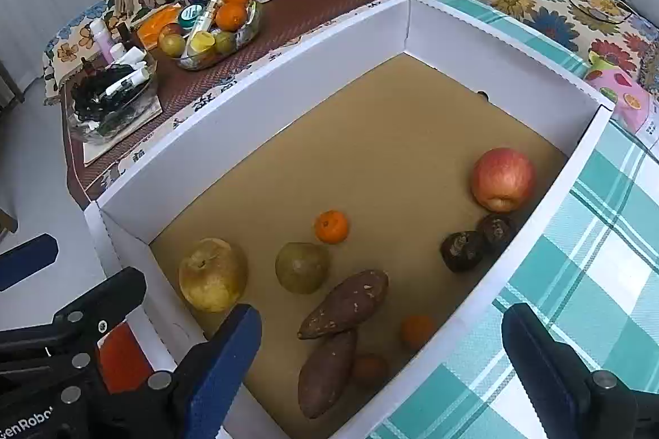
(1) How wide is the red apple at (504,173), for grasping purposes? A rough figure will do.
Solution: 61 mm
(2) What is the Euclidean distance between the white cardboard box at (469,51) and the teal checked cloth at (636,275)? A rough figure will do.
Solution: 348 mm
